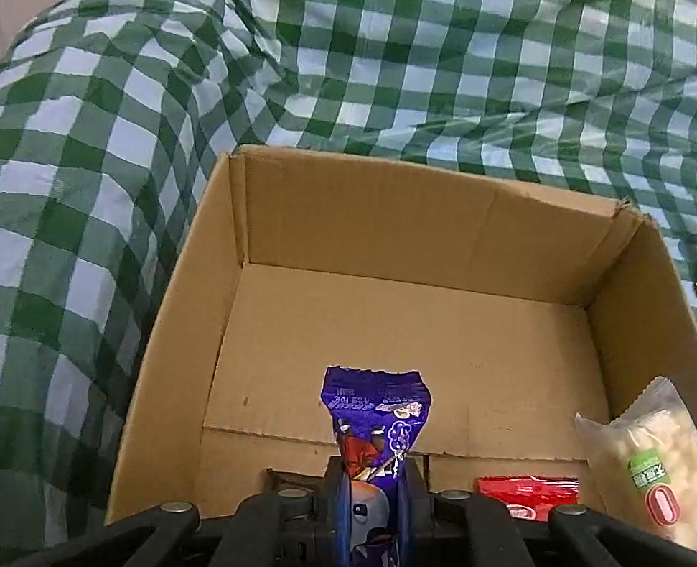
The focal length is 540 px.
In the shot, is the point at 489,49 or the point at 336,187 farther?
the point at 489,49

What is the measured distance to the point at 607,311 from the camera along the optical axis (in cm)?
35.3

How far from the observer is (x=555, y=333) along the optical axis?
372 millimetres

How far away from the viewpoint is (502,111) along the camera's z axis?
54.6 cm

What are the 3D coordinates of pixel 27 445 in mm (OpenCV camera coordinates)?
(-136, 64, 187)

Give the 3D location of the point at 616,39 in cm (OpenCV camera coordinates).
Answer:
(30.0, -28.9, 51.1)

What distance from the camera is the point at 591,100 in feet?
1.80

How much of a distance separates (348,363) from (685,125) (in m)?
0.55

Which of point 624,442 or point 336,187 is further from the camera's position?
point 336,187

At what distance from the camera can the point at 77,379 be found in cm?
22.8

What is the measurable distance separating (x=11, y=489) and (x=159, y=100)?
11.13 inches

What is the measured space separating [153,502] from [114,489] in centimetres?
4.2

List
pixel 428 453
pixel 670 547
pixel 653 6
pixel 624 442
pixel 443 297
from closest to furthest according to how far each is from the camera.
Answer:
pixel 670 547
pixel 624 442
pixel 428 453
pixel 443 297
pixel 653 6

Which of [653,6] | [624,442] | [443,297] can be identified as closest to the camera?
[624,442]

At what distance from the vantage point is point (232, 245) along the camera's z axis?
35.6 cm

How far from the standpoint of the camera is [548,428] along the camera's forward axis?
32.1 centimetres

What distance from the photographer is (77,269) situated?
0.816ft

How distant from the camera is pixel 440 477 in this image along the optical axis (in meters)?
0.30

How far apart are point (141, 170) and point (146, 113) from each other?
52 mm

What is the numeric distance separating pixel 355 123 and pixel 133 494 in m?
0.46

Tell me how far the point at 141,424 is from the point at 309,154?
186 millimetres

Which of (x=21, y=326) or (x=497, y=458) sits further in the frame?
(x=497, y=458)

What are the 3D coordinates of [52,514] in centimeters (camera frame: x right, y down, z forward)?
(-12.8, 9.4, 18.7)
